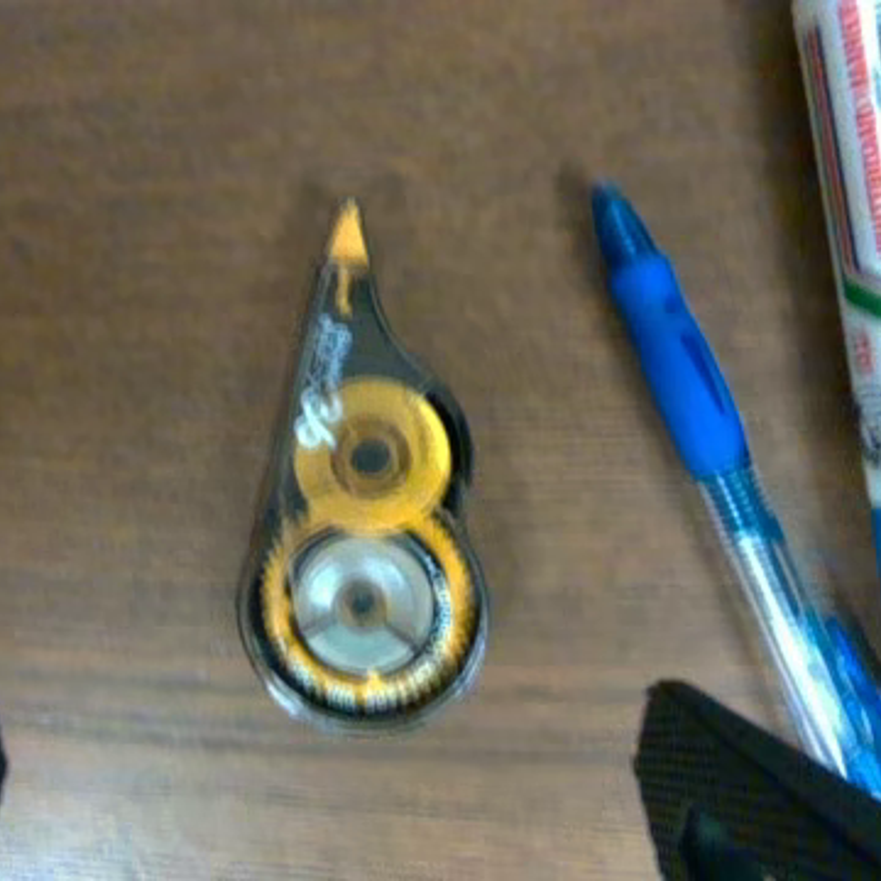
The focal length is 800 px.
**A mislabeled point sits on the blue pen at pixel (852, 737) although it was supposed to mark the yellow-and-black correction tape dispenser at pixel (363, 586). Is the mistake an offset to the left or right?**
Right

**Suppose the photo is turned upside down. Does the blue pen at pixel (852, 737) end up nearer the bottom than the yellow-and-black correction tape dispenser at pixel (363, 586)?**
No

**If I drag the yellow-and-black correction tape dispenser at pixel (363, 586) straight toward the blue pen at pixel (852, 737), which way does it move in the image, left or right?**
Right

